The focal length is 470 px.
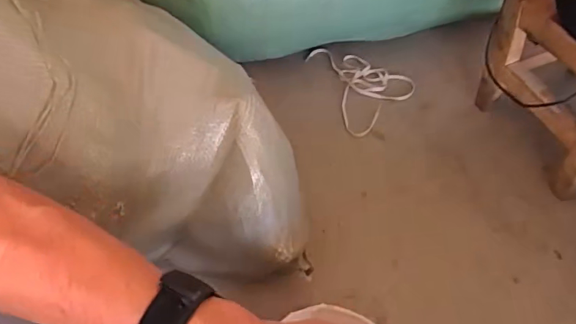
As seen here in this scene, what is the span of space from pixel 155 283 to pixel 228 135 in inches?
13.52

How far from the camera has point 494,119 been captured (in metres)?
0.928

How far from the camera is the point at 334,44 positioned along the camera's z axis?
3.590 ft

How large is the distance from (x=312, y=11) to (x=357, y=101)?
0.208 m

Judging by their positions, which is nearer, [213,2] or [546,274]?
[546,274]

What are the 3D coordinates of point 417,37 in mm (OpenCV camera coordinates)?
(296, -285, 1075)

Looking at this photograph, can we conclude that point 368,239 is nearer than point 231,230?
No

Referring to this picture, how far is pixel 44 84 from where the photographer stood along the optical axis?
0.407m

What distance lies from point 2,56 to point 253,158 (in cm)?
28.1

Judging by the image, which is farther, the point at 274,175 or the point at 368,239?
the point at 368,239

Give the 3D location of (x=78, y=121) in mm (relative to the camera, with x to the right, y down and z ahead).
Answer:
(-185, -35, 414)

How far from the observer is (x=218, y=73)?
574 millimetres

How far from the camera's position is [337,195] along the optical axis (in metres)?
0.842

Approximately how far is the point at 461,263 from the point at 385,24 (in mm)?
535

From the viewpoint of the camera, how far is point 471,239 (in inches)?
30.61

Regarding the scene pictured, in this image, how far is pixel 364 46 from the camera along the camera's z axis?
1.085 metres

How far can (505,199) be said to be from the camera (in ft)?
2.678

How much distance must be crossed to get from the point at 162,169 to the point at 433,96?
658 mm

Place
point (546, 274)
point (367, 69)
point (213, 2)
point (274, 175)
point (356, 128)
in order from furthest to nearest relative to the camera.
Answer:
point (367, 69)
point (356, 128)
point (213, 2)
point (546, 274)
point (274, 175)

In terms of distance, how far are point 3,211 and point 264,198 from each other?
0.382 metres

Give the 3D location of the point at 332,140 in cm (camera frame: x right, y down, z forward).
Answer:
(8.7, -4.2, 92.5)

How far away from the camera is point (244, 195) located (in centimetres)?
58.3

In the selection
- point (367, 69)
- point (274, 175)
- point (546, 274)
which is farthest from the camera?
point (367, 69)
